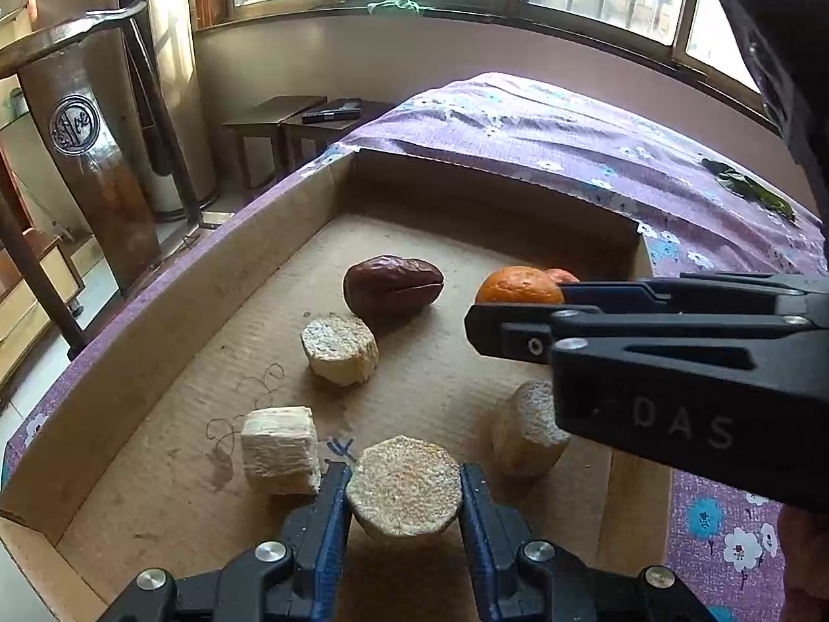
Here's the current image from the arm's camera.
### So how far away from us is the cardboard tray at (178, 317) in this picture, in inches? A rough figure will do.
6in

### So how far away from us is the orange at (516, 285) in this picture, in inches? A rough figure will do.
6in

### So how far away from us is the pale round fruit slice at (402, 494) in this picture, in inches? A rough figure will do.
4in

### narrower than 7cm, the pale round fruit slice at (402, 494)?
yes

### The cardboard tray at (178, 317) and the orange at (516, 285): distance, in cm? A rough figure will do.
14cm

